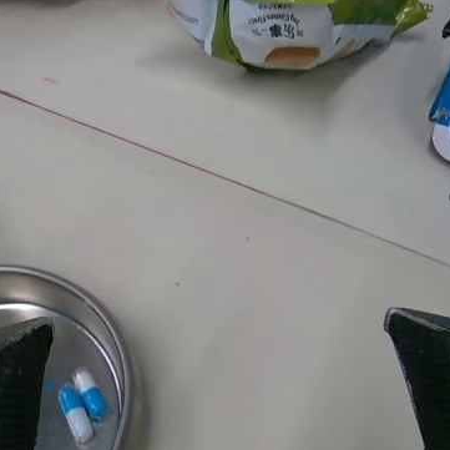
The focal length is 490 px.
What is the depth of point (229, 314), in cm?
21.3
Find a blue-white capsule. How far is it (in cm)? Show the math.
Location: (95, 403)
Endpoints: (77, 368), (102, 418)
Size in pixels = √((102 − 77)² + (418 − 368)²) = 56 px
Actual size ≈ 2.2 cm
Depth = focal length × actual size / size in pixels = 490 × 2.2 / 56 = 19.2 cm
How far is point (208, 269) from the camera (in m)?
0.230
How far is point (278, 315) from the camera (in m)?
0.214
